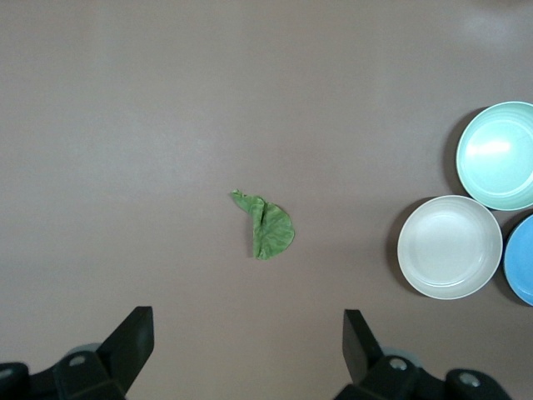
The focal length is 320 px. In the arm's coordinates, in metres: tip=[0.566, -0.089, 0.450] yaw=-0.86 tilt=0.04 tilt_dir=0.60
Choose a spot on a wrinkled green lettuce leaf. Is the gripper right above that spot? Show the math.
Wrinkled green lettuce leaf: at (272, 227)
Spot straight below the gripper: (263, 225)
Error right in the image ~ 0.017 m
Error up in the image ~ -0.004 m
Image right, in the arm's axes = (cos(yaw), sin(yaw)) = (cos(-0.86), sin(-0.86)) = (0.652, -0.758)
Image up, in the arm's axes = (-sin(yaw), cos(yaw)) = (0.758, 0.652)
Move = error right * image right + error up * image up = 0.017 * (0.652, -0.758) + (-0.004) * (0.758, 0.652) = (0.008, -0.015) m
Goal = tip + move = (0.566, -0.089) + (0.008, -0.015) = (0.574, -0.104) m
Distance to move = sqrt(0.008**2 + (-0.015)**2) = 0.017 m
Lined up (within 0.02 m)? 0.017 < 0.02, so yes
